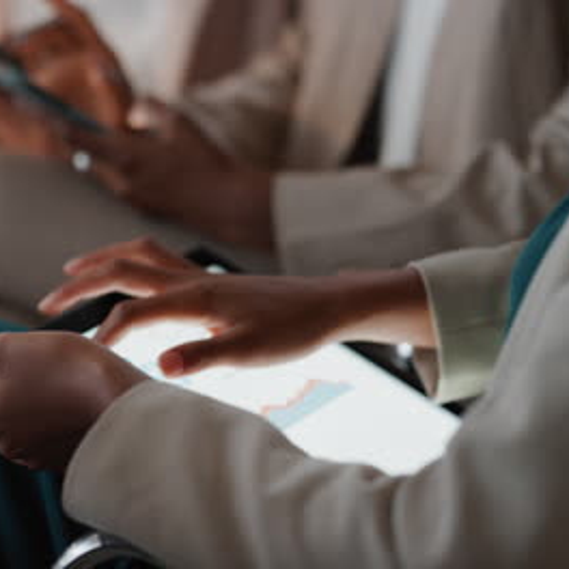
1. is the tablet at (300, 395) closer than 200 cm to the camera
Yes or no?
Yes.
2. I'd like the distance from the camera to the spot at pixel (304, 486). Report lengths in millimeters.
676
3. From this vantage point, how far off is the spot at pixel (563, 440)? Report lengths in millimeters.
636
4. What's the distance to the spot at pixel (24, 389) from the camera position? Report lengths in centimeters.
71.3
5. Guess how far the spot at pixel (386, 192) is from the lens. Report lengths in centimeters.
110.6
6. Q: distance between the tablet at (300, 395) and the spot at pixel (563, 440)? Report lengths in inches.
8.2
